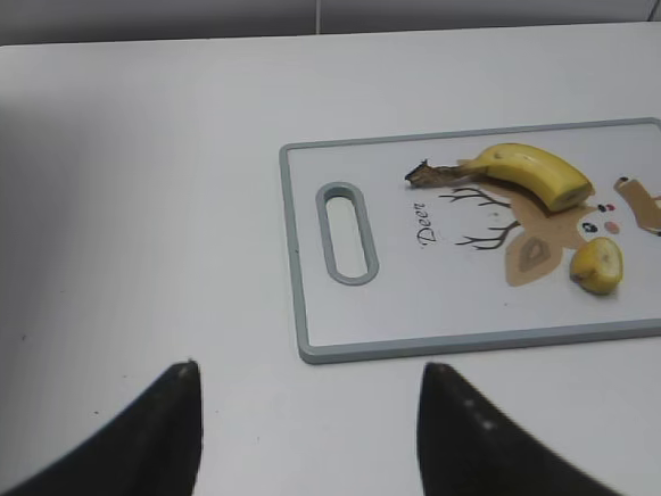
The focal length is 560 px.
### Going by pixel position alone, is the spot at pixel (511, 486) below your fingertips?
yes

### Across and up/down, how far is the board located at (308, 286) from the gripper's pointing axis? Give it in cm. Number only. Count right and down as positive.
(0.3, 9.4)

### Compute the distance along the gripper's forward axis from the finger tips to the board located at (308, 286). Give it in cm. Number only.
27.9

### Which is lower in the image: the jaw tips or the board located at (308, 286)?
the jaw tips

